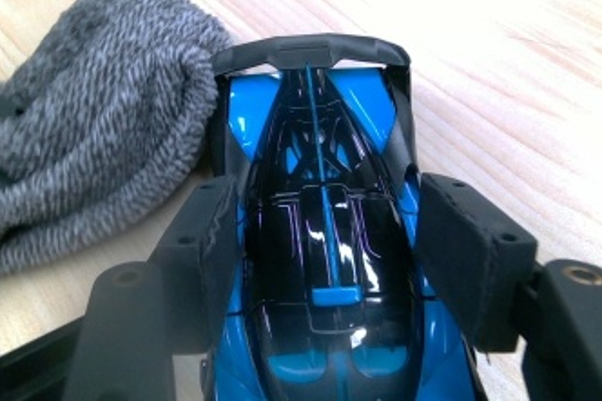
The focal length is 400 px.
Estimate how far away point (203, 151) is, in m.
0.143
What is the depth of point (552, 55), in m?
0.174
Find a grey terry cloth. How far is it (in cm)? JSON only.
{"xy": [113, 88], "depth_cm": 12.3}
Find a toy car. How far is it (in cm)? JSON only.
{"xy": [339, 332], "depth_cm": 8.0}
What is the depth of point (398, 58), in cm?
12.1
